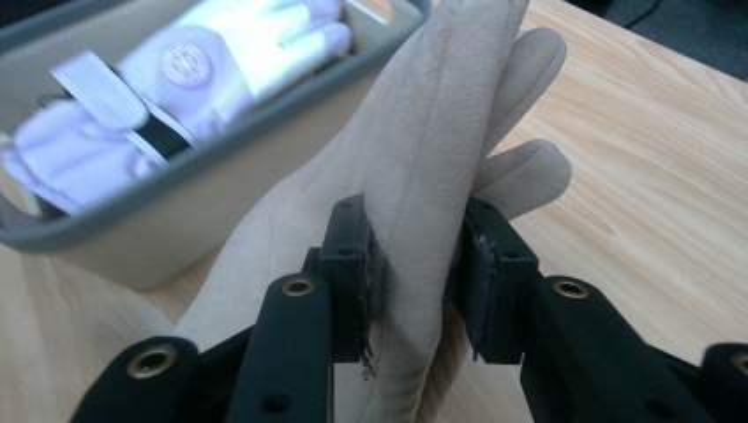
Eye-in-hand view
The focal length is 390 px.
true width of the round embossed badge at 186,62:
2.9 centimetres
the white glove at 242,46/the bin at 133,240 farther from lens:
the white glove
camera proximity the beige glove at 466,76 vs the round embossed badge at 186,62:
the beige glove
